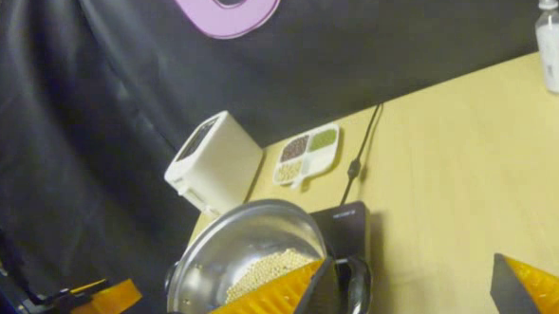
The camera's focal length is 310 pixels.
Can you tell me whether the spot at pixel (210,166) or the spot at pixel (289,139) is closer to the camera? The spot at pixel (210,166) is closer.
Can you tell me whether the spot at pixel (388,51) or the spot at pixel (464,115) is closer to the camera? The spot at pixel (464,115) is closer.
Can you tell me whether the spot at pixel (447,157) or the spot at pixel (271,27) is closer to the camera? The spot at pixel (447,157) is closer.
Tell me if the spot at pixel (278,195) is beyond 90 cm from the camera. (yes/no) no
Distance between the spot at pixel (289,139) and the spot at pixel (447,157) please Looks like 45.1 cm.
